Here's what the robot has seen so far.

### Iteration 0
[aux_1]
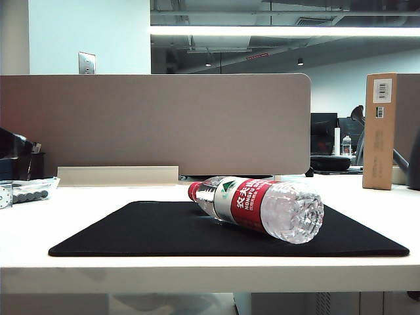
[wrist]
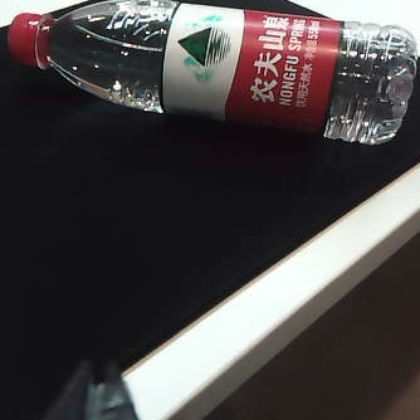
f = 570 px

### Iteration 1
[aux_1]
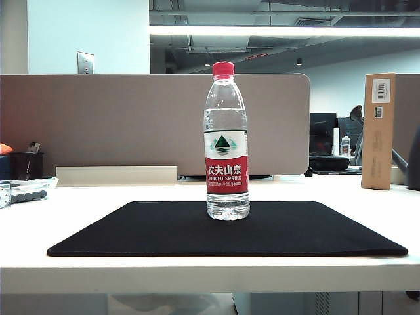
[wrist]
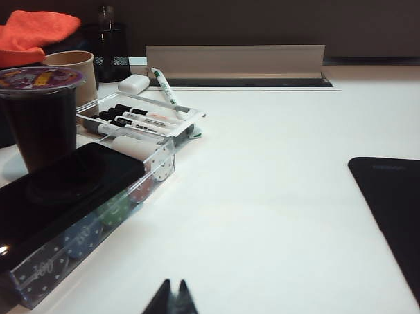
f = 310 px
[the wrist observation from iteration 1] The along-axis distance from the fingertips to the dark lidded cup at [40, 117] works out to 0.213 metres.
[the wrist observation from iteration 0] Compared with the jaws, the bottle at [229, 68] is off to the right.
